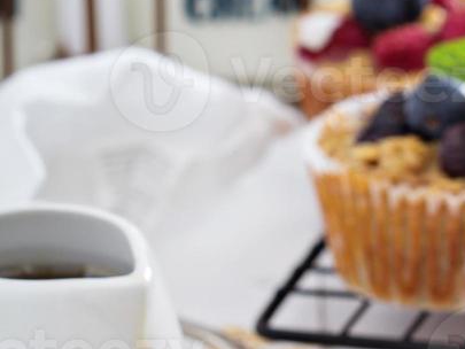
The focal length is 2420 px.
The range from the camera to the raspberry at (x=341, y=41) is 76.8 cm.
